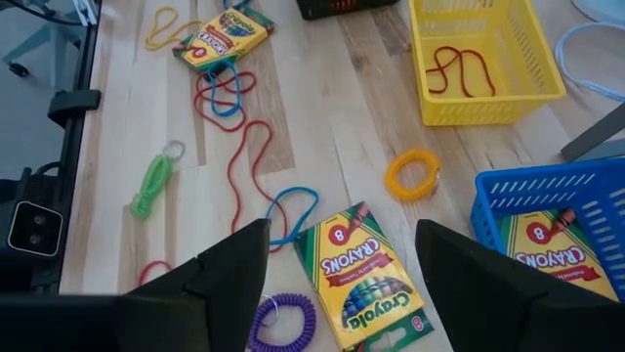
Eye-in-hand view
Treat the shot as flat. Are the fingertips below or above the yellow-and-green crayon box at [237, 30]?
Below.
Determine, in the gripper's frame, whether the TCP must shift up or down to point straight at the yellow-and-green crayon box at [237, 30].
Up.
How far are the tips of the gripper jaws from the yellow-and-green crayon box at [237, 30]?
36 centimeters.
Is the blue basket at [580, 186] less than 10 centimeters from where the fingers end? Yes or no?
No.
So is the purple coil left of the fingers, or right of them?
Left.
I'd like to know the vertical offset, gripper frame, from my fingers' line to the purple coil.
Down: 13 centimeters.
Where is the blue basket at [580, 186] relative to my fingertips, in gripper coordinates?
Right: 20 centimeters / down: 4 centimeters / forward: 13 centimeters.
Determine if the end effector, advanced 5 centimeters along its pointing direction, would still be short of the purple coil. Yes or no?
Yes.
